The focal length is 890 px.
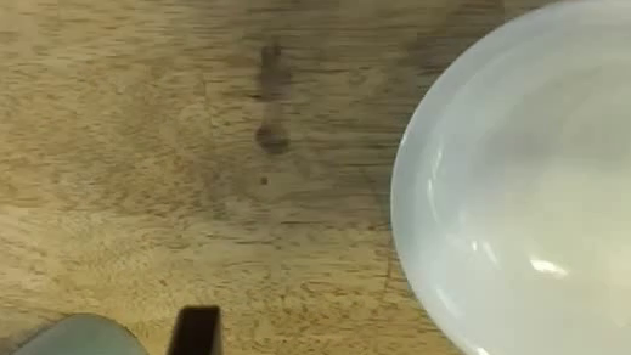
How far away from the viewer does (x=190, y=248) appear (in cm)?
37.5

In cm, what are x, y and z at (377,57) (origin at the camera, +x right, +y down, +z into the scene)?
(2.1, -4.1, 31.0)

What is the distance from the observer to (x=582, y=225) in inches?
12.02

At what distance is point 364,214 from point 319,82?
0.177 ft

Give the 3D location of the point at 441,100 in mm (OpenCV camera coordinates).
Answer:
(41, -25, 293)

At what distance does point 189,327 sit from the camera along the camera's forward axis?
0.478ft

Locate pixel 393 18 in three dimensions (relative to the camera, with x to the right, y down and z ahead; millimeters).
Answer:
(26, -53, 302)

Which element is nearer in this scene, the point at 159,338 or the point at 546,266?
the point at 546,266

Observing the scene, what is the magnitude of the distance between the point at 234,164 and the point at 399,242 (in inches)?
2.86

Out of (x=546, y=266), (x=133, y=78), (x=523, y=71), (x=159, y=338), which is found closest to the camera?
(x=523, y=71)

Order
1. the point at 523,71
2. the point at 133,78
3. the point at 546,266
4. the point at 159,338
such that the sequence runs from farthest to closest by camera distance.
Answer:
1. the point at 159,338
2. the point at 133,78
3. the point at 546,266
4. the point at 523,71

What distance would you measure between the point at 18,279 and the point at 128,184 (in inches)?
3.52

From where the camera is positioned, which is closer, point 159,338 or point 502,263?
point 502,263

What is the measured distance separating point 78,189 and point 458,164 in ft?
0.558

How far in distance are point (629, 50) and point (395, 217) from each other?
0.098 m

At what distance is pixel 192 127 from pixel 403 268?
0.322ft

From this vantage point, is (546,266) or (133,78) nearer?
(546,266)

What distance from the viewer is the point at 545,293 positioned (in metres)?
0.314

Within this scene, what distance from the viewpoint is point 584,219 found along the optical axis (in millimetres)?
304

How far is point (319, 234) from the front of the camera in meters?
0.350

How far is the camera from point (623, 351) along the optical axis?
31.0cm

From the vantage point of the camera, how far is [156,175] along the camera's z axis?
1.196ft

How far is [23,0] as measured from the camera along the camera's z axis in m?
0.349
